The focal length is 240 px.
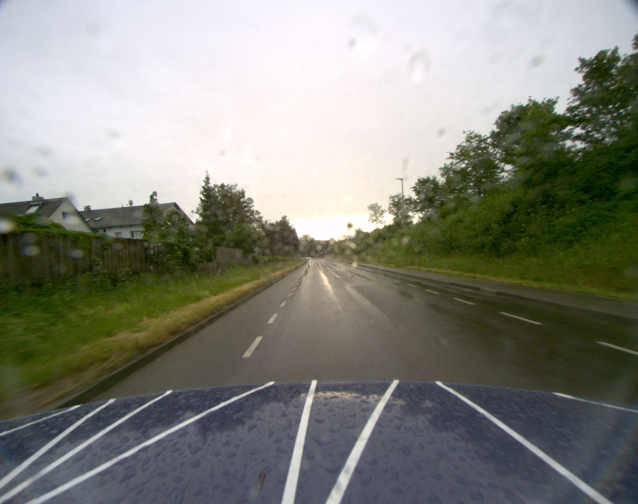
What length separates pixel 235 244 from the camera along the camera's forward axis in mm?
25972

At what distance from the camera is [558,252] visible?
1042 centimetres

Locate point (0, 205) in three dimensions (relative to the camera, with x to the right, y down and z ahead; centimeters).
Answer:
(-3080, -446, 2298)

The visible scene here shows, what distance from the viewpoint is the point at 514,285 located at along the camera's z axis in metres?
9.46

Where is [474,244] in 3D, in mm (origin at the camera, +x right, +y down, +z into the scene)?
(9888, -468, 15625)

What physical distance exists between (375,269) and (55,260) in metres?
22.2

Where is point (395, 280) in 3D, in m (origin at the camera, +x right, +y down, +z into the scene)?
(4.54, 1.72, 14.45)

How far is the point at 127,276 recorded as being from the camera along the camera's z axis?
9.38 m

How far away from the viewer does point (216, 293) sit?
31.0 feet

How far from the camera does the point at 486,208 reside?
1599 cm

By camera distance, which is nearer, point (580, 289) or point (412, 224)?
point (580, 289)

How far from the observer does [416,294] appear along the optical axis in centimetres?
940

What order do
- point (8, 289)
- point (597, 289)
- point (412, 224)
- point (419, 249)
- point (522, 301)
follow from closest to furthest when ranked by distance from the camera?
point (8, 289) → point (522, 301) → point (597, 289) → point (419, 249) → point (412, 224)

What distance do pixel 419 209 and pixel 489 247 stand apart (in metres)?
23.1

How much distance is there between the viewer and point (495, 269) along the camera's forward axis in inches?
487

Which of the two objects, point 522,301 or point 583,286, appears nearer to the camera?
point 522,301

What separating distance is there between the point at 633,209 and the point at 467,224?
774 centimetres

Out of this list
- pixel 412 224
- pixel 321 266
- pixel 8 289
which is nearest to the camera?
pixel 8 289

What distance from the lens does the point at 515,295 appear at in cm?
790

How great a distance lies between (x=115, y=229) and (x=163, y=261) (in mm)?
31763

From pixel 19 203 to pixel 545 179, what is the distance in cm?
4307

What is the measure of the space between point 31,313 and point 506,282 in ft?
50.5
